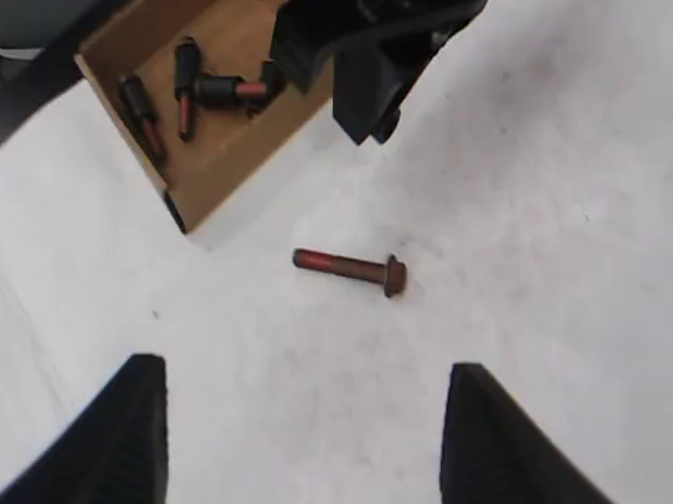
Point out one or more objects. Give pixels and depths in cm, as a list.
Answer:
- bolt [349,269]: 38.1 cm
- box [217,184]: 40.6 cm

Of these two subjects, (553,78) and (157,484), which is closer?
(157,484)

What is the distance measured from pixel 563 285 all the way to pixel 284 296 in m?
0.145

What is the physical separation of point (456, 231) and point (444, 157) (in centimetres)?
5.0

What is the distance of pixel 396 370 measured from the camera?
1.171 ft

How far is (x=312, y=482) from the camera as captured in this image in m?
0.337

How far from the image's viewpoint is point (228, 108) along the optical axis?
456 millimetres

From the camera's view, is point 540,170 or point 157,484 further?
point 540,170

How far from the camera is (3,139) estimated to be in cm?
49.5

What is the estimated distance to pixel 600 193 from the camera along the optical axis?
15.10 inches

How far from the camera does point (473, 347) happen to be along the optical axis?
0.356 m

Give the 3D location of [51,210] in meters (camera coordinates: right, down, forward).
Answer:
(-0.187, -0.027, 0.451)

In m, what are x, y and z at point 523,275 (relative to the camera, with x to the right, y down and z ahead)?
(0.096, 0.012, 0.369)

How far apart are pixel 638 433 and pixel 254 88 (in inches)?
10.80

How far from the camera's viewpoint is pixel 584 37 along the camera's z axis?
433 millimetres

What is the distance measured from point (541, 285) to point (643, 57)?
6.32 inches

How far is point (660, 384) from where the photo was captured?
0.330 m

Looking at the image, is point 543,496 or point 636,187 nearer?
point 543,496
